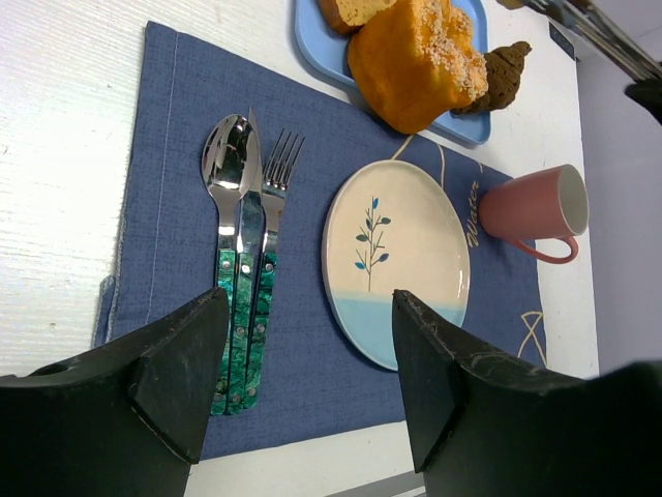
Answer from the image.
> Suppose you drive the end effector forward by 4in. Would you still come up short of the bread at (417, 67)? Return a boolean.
True
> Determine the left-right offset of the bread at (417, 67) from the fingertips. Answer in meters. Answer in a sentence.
Measured sideways from the fingers, the position of the bread at (417, 67) is 0.083m right.
